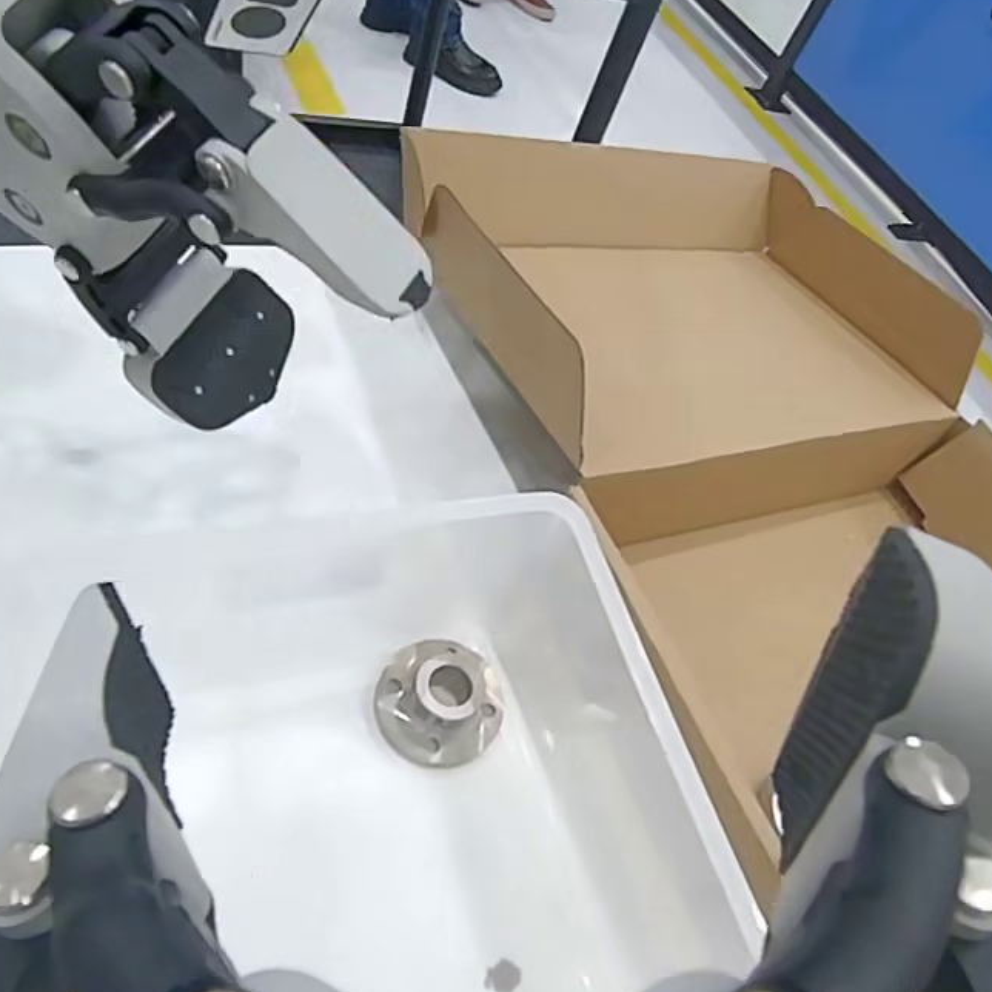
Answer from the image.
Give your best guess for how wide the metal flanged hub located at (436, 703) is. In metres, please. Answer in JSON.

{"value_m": 0.051}

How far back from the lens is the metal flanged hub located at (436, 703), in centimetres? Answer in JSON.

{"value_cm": 31.7}

